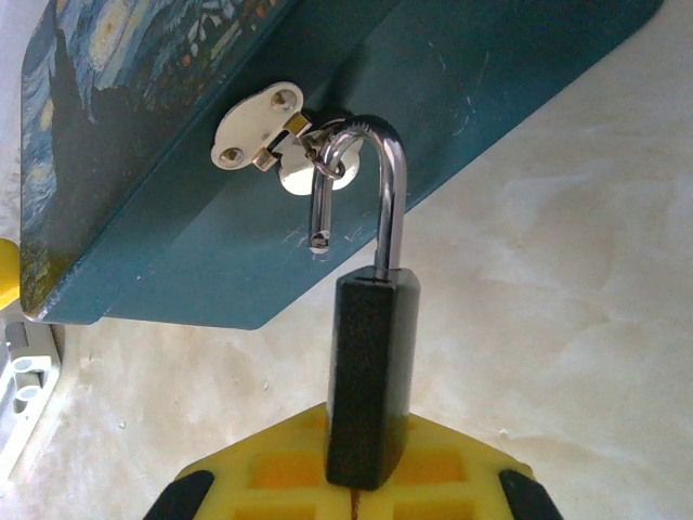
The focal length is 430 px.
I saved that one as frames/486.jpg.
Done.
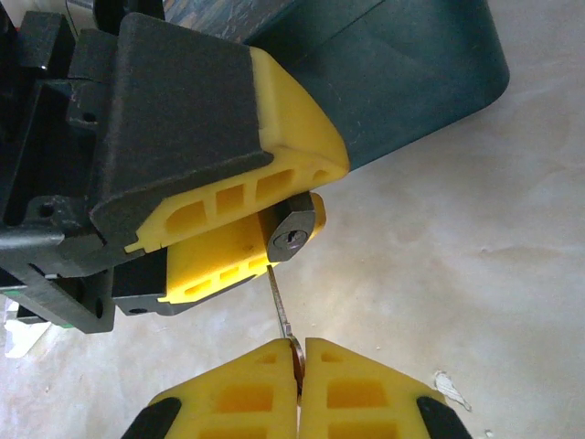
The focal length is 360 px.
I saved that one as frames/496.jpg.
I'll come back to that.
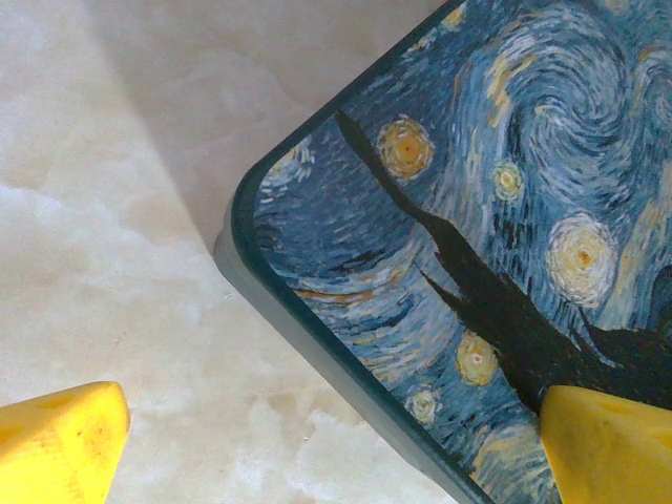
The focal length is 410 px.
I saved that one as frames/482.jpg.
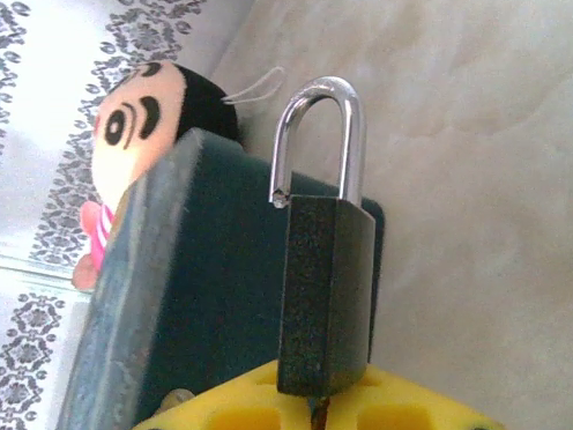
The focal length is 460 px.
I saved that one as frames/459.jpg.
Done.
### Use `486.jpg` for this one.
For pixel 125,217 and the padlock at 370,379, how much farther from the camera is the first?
About 2.8 cm.

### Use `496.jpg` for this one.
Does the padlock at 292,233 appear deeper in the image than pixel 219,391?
Yes.

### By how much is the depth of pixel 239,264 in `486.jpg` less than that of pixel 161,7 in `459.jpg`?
29.9 cm.

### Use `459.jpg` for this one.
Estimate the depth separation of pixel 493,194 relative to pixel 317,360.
About 6.3 cm.

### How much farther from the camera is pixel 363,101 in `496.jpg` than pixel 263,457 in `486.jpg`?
5.4 cm.

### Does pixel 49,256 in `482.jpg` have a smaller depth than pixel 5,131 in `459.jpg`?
Yes.

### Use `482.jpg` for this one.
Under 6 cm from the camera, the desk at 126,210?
No.

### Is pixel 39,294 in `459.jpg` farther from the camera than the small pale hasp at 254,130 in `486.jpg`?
Yes.

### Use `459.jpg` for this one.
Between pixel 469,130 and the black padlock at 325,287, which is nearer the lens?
The black padlock at 325,287.

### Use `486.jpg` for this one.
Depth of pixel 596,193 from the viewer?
About 10.2 cm.

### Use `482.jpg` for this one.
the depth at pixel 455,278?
About 8.7 cm.

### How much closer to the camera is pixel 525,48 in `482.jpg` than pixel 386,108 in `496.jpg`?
2.8 cm.

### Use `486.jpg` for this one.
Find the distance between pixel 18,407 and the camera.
About 26.1 cm.

